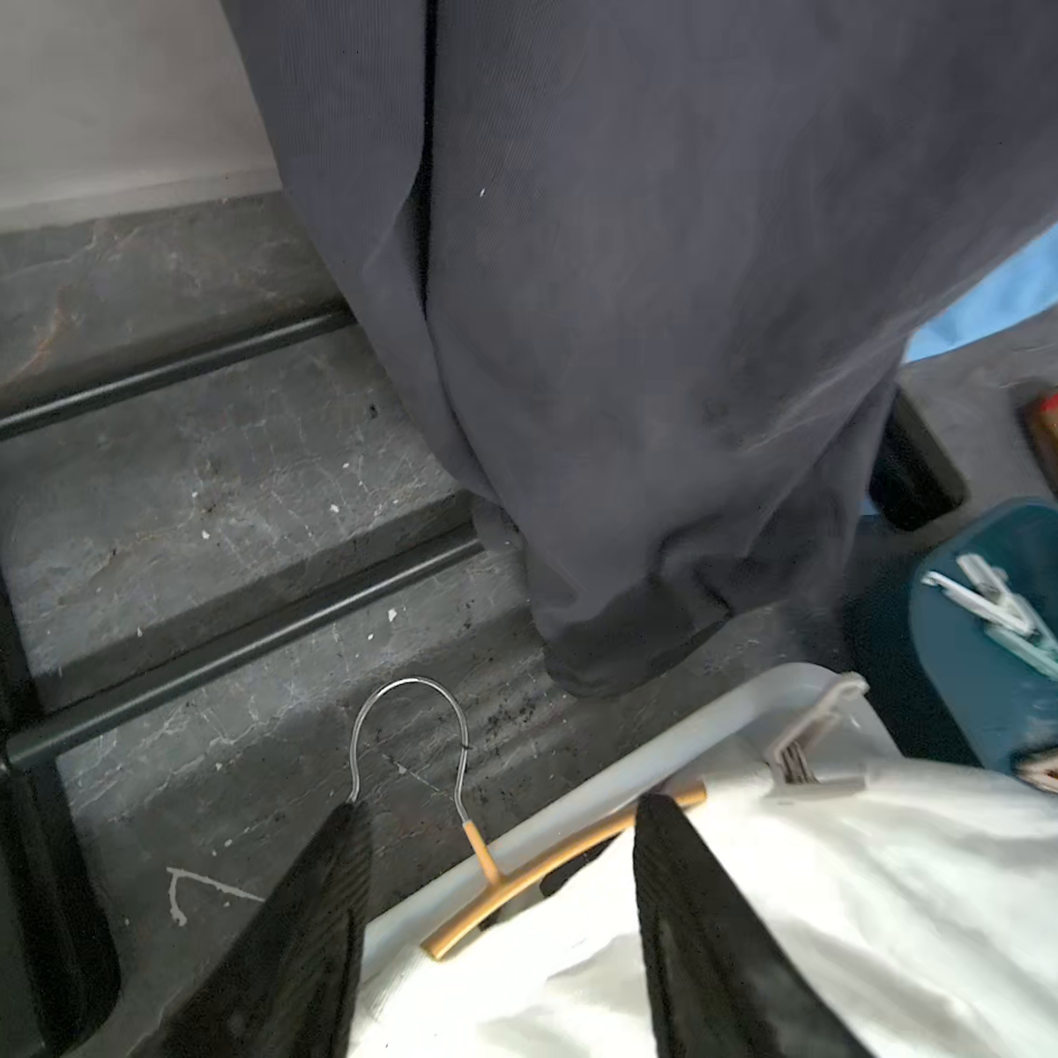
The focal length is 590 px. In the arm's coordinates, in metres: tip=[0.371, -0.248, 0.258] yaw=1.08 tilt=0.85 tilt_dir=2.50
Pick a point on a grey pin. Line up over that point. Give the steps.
Grey pin: at (815, 733)
Where the gripper would land: (428, 778)
Gap right in the image ≈ 0.140 m
Gap up in the image ≈ 0.018 m
Image right, in the arm's axes = (cos(yaw), sin(yaw)) = (cos(1.08), sin(1.08)) = (0.471, 0.882)
Image up, in the arm's axes = (-sin(yaw), cos(yaw)) = (-0.882, 0.471)
Move = gap right × image right + gap up × image up = 0.140 × (0.471, 0.882) + 0.018 × (-0.882, 0.471) = (0.050, 0.132) m
New position = tip + move = (0.371, -0.248) + (0.050, 0.132) = (0.421, -0.116) m
Distance to move = √(0.050² + 0.132²) = 0.141 m
Lined up to begin with (within 0.02 m)? 0.141 ≥ 0.02, so no
